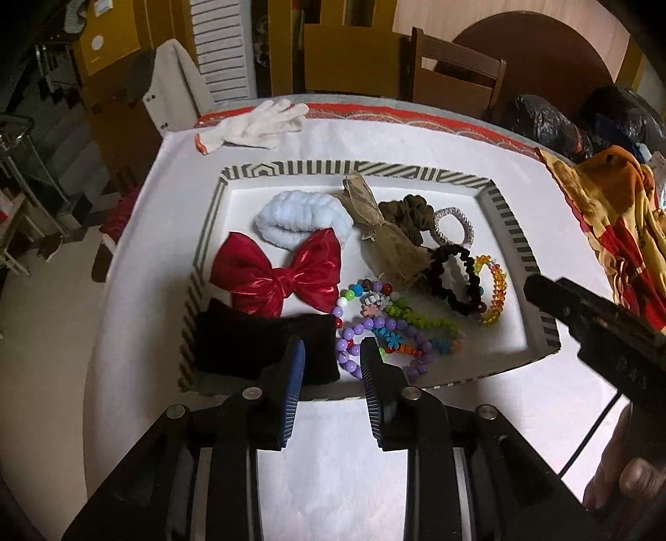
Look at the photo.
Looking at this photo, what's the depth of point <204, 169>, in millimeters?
About 292 mm from the camera.
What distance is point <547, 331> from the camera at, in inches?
7.3 in from the camera.
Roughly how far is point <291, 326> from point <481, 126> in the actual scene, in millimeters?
Around 582 mm, point to point.
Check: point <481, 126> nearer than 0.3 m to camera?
no
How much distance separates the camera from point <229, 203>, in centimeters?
Roughly 25.9 cm.
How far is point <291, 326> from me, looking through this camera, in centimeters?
16.9 cm or so.
